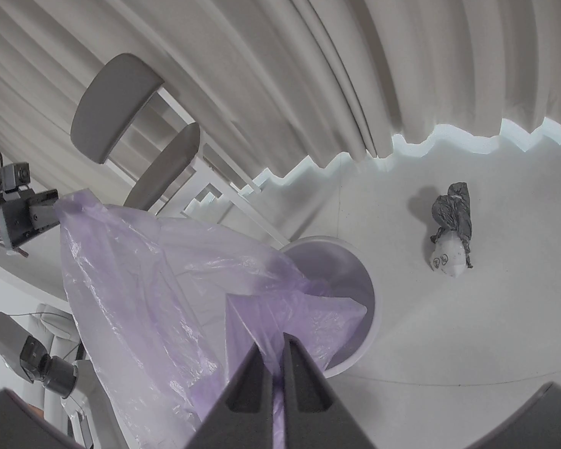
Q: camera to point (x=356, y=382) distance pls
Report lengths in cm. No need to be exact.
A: 35 cm.
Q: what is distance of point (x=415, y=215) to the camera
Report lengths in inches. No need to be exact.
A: I'd estimate 19 in.
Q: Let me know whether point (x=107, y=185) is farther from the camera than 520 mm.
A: yes
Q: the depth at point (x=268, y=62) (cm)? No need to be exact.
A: I'd estimate 47 cm.
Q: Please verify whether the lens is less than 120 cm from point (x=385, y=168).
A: yes
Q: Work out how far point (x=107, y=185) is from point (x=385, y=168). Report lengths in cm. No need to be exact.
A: approx 189 cm
